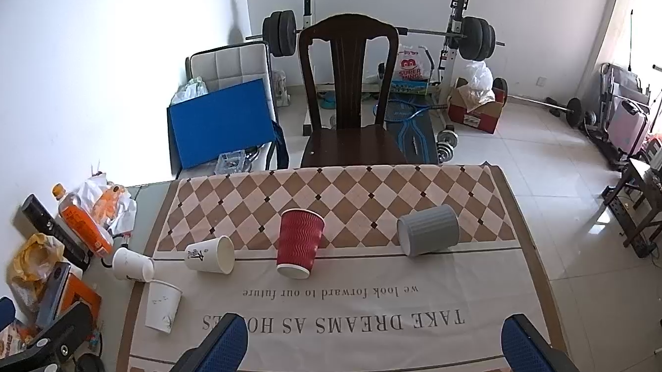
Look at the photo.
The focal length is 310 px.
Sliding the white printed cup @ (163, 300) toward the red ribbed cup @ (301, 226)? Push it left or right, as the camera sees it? right
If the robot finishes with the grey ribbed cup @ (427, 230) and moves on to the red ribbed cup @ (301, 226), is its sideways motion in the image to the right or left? left
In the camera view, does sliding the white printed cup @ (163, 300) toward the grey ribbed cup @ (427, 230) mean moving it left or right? right
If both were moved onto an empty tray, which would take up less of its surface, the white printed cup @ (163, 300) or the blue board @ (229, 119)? the white printed cup
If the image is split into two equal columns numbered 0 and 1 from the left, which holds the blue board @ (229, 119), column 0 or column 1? column 0
